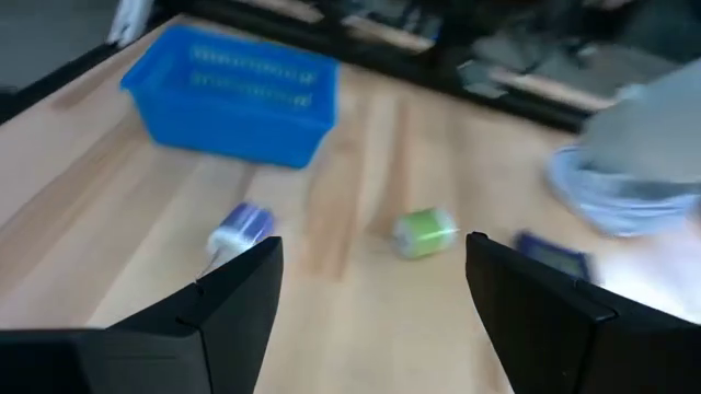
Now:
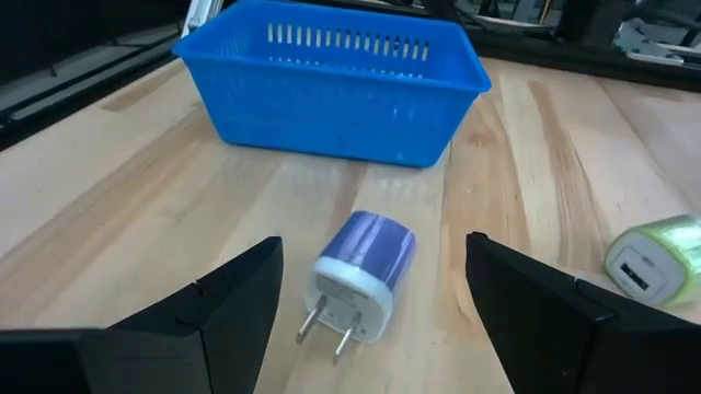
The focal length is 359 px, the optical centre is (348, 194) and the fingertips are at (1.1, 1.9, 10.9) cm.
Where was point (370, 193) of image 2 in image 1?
[259, 185]
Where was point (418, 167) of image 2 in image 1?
[296, 168]
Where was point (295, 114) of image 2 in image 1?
[211, 131]
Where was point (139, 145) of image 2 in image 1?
[88, 144]
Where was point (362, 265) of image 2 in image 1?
[244, 233]
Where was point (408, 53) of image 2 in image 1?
[299, 79]
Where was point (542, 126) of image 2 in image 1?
[392, 139]
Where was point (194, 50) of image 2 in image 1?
[137, 82]
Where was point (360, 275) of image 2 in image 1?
[242, 238]
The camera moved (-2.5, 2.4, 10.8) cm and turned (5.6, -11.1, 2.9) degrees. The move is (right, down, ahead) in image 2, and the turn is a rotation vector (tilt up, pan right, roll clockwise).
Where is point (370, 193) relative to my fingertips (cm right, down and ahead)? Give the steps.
Same point in image 1: (259, 185)
Lens distortion: small
With the camera's turn undone = (259, 185) rotated by (-5.6, 11.1, -2.9) degrees = (331, 223)
Shift in x = 331 - 370 = -39 px
Pixels from centre = 331 - 348 = -17 px
Depth = (focal length * move right - pixels from centre * move ahead) / shift = (359 * (-2.5) - (-17) * 10.8) / (-39) = (-897.5 - (-183.6)) / (-39) = -713.9 / (-39) = 18.3 cm
Right of the camera = (x - centre x) * depth / focal length = (370 - 348) * 18.3 / 359 = 1.1 cm
Down from the camera = (y - centre y) * depth / focal length = (193 - 194) * 18.3 / 359 = -0.1 cm
Offset = (right, down, depth) - fingertips = (1.1, -0.1, 18.3) - (1.1, 1.9, 10.9) = (0.0, -2.0, 7.4) cm
Between the fingers? no
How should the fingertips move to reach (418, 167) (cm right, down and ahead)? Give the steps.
Same point in image 1: (296, 168)
Lens distortion: small
With the camera's turn undone = (296, 168) rotated by (-5.6, 11.1, -2.9) degrees = (366, 204)
Shift in x = 366 - 418 = -52 px
Pixels from centre = 366 - 348 = 18 px
Depth = (focal length * move right - pixels from centre * move ahead) / shift = (359 * (-2.5) - 18 * 10.8) / (-52) = (-897.5 - 194.4) / (-52) = -1091.9 / (-52) = 21.0 cm
Right of the camera = (x - centre x) * depth / focal length = (418 - 348) * 21.0 / 359 = 4.1 cm
Down from the camera = (y - centre y) * depth / focal length = (167 - 194) * 21.0 / 359 = -1.6 cm
Offset = (right, down, depth) - fingertips = (4.1, -1.6, 21.0) - (1.1, 1.9, 10.9) = (3.0, -3.5, 10.1) cm
Between the fingers? no
